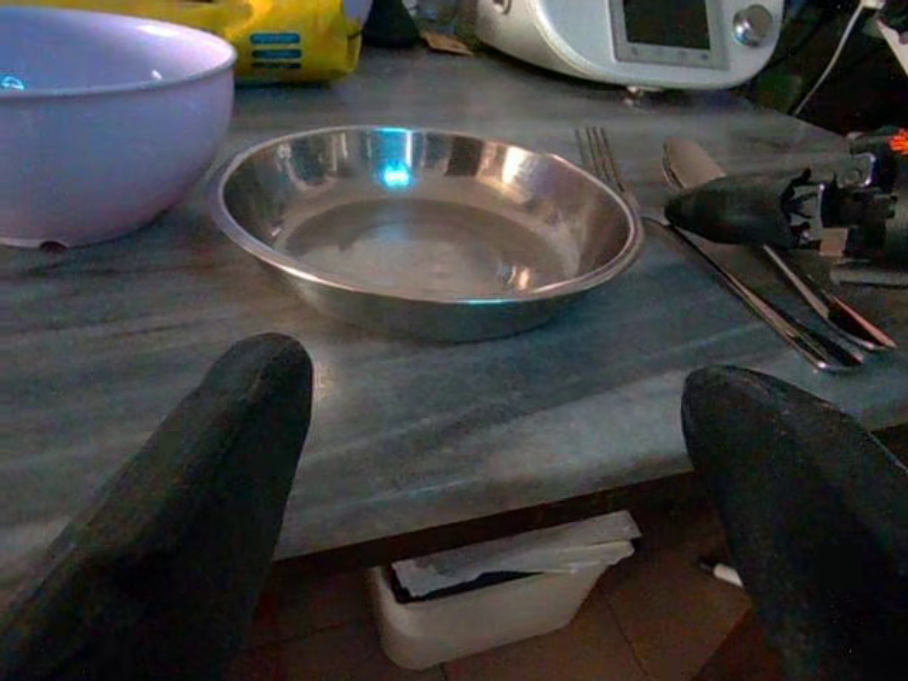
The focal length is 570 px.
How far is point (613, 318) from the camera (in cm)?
21.1
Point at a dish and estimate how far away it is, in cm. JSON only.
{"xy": [424, 222], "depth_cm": 24.7}
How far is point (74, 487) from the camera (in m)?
0.13
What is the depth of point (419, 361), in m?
0.18
